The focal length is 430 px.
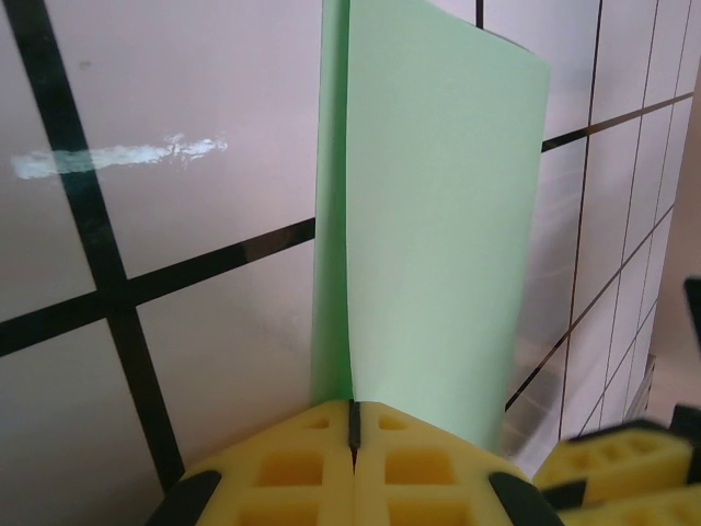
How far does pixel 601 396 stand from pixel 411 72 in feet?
1.05

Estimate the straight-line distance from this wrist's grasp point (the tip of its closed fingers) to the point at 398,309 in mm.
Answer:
29

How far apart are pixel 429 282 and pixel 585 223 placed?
136mm

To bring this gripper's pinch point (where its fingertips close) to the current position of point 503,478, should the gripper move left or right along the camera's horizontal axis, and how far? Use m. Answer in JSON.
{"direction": "right", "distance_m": 0.021}

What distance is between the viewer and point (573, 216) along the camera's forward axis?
195 mm

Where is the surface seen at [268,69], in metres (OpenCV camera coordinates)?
(-0.013, -0.031, 0.069)

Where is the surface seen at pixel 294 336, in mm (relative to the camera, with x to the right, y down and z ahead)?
(-10, 14, 83)

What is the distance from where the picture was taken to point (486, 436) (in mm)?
166

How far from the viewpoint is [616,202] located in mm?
248

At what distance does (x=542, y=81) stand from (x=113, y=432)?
0.16m

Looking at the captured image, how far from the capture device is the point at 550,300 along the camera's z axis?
0.19 metres

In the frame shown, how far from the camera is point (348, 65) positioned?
81 mm

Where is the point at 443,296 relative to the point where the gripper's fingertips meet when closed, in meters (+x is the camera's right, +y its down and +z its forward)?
(0.025, -0.026, 0.028)

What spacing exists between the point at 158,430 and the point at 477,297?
0.10 metres

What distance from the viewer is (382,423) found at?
81mm

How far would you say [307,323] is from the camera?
3.35 inches

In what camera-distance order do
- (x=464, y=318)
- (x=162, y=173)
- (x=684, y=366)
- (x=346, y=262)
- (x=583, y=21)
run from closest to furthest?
(x=162, y=173) < (x=346, y=262) < (x=464, y=318) < (x=583, y=21) < (x=684, y=366)

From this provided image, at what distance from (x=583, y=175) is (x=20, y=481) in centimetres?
21.5

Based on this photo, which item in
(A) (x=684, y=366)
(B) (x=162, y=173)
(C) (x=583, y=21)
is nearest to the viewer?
(B) (x=162, y=173)

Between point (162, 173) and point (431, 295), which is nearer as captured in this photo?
point (162, 173)

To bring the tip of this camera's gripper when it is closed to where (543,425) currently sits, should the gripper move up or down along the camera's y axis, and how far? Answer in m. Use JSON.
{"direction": "down", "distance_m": 0.048}

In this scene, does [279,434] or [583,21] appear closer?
[279,434]

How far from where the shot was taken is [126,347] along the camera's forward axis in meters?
0.06

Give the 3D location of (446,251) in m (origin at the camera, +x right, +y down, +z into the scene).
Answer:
(0.027, -0.004, 0.119)

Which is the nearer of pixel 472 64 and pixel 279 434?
pixel 279 434

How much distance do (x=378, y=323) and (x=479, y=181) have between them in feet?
0.18

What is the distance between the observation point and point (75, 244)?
0.05 m
